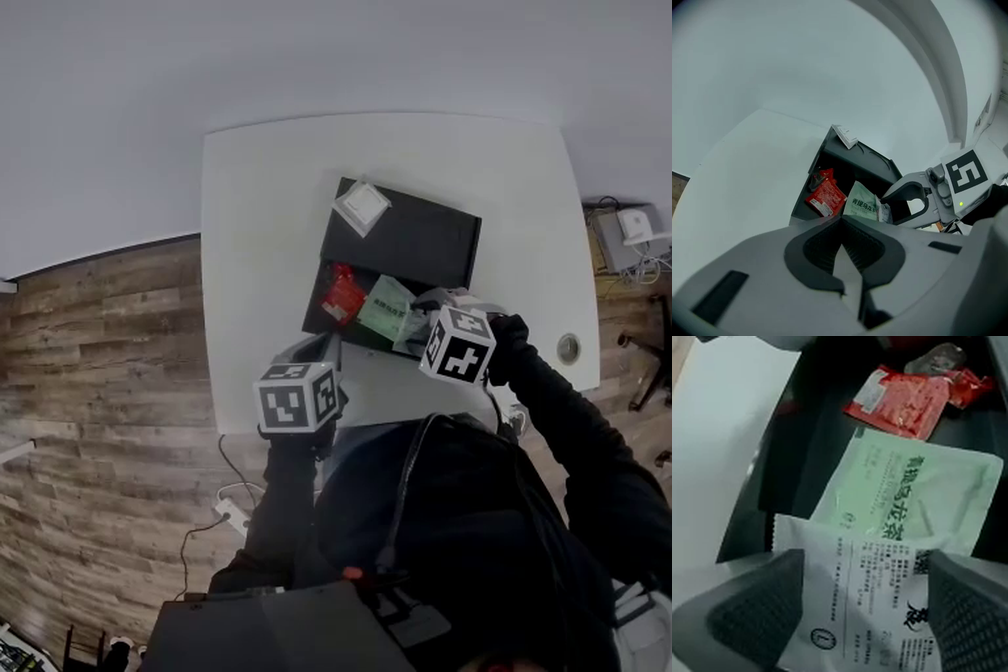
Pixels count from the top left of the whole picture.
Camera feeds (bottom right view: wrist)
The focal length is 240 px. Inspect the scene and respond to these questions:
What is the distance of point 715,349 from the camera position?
9.64 inches

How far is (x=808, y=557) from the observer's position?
0.116 meters

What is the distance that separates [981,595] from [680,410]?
282 mm

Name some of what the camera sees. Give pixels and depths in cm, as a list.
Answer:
- green packet [912, 490]: 13.7 cm
- white packet [866, 599]: 11.3 cm
- red packet [902, 402]: 16.2 cm

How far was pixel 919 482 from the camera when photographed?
13.7 cm

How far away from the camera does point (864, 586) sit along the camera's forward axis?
4.40 inches

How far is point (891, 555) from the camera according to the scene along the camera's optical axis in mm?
106

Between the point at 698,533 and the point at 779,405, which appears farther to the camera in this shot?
the point at 698,533

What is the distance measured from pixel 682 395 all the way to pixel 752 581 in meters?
0.239

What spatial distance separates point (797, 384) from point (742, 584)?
112 millimetres

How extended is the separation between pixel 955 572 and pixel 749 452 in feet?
0.547

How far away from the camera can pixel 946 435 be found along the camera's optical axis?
15.1 cm

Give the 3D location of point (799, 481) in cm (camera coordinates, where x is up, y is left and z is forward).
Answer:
(1.5, 2.8, 16.6)

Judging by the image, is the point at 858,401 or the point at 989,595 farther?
the point at 858,401

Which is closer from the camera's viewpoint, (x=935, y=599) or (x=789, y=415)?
(x=935, y=599)

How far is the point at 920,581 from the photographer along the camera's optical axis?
0.113m

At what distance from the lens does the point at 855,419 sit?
0.172 meters

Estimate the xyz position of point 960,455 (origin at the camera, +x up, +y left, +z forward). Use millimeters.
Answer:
(27, -73, 134)
